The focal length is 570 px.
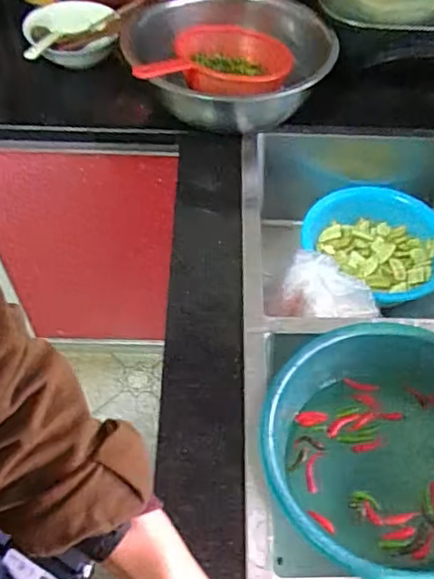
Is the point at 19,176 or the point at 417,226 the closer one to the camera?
the point at 417,226

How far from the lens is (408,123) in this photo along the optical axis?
1.006m

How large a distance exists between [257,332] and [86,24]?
2.205ft

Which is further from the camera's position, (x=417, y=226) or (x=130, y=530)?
(x=417, y=226)

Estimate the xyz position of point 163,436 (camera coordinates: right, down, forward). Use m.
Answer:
(-0.061, 0.168, 0.644)

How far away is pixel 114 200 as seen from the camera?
1160 millimetres

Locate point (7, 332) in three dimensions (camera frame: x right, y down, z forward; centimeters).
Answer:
(-12.0, 2.5, 33.6)

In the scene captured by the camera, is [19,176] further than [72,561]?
Yes

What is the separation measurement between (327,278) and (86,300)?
731 millimetres

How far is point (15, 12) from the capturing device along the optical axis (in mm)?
1209

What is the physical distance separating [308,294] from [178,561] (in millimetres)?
522

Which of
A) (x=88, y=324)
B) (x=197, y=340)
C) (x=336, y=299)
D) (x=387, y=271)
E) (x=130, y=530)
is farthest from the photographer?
(x=88, y=324)

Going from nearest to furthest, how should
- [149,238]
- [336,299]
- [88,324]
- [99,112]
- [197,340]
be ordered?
[197,340]
[336,299]
[99,112]
[149,238]
[88,324]

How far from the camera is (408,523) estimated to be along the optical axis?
633 mm

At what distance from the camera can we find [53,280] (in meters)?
1.339

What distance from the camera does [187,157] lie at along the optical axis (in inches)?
40.64

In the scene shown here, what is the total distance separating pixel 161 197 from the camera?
114.6cm

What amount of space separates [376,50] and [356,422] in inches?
25.05

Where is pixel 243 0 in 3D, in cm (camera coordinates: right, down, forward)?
(4.7, -49.3, 103.6)

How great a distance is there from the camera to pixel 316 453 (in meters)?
0.689

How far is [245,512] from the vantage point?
575mm

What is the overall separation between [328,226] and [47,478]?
76.1 cm

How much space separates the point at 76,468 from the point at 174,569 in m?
0.098
